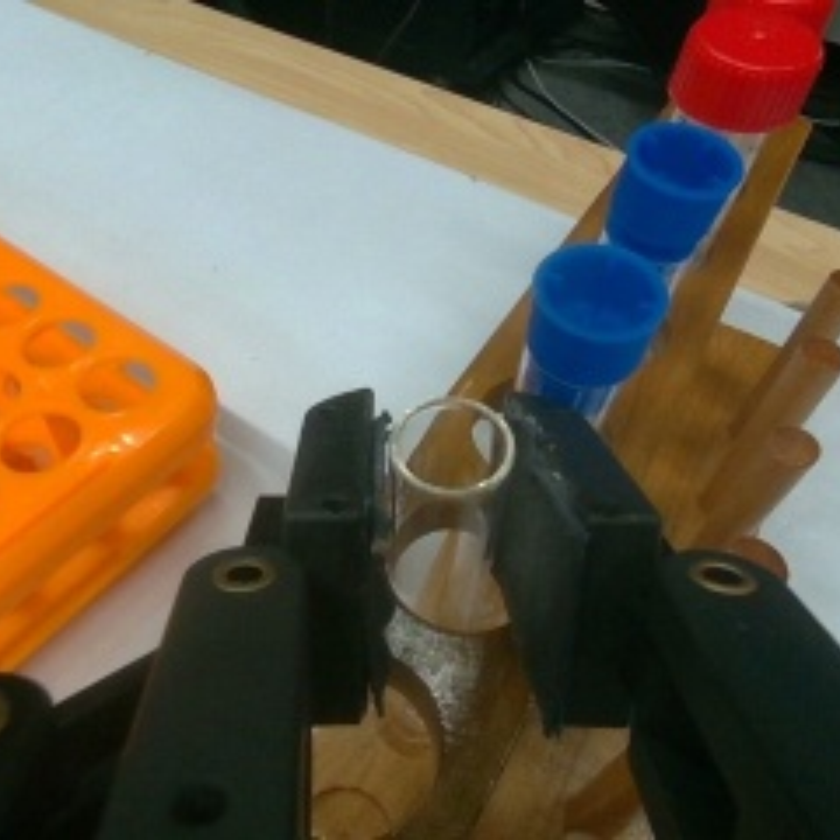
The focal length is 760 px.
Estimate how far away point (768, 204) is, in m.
0.170
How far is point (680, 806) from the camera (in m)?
0.064
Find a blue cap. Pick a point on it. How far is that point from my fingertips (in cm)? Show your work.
Where the fingertips would meet: at (422, 477), depth: about 11.2 cm
Blue cap: at (680, 176), depth: about 10.5 cm
Ahead = object depth - fingertip depth = 10.5 - 11.2 = -0.7 cm
Right of the fingertips: about 3.5 cm
Down from the fingertips: about -4.2 cm
Total distance = sqrt(ahead^2 + right^2 + down^2) = sqrt((-0.7)^2 + 3.5^2 + (-4.2)^2) = 5.5 cm
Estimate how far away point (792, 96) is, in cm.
11.9
